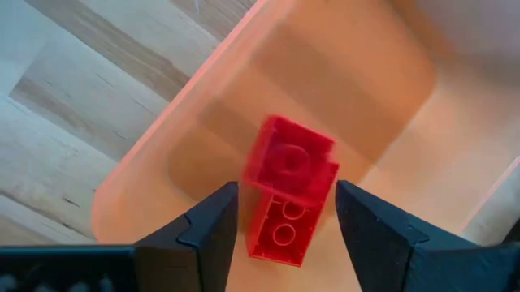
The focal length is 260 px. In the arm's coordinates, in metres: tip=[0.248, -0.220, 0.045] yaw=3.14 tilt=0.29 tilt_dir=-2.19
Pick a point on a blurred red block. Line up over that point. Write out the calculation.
Blurred red block: pixel (290, 162)
Going straight down, the gripper lands at: (279, 179)
Offset right in the picture ≈ 0.006 m
Offset up in the picture ≈ 0.008 m
Picture right, in the arm's axes = (cos(yaw), sin(yaw)) = (cos(3.14), sin(3.14)) = (-1.000, 0.002)
Picture up, in the arm's axes = (-sin(yaw), cos(yaw)) = (-0.002, -1.000)
Move = offset right × picture right + offset up × picture up = 0.006 × (-1.000, 0.002) + 0.008 × (-0.002, -1.000) = (-0.006, -0.008) m
Goal = tip + move = (0.248, -0.220) + (-0.006, -0.008) = (0.242, -0.228) m
Length of the move = √((-0.006)² + (-0.008)²) = 0.010 m
Already lined up (within 0.02 m)? 0.010 < 0.02, so yes
